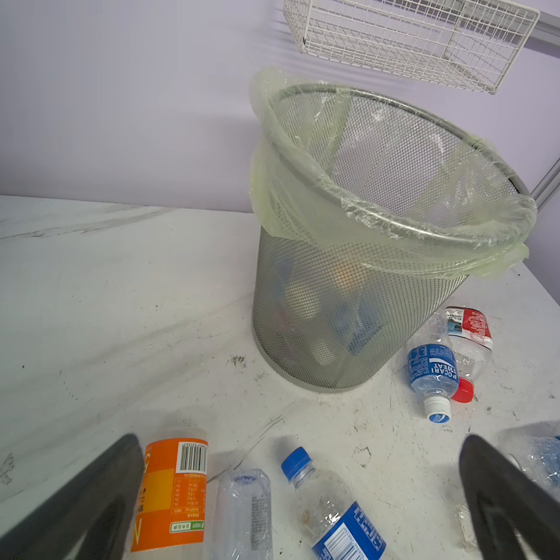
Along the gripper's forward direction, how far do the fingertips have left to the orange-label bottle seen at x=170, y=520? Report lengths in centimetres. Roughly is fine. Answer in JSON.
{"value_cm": 8}
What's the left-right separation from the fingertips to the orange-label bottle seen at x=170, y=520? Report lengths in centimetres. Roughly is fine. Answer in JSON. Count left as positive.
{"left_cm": 11}
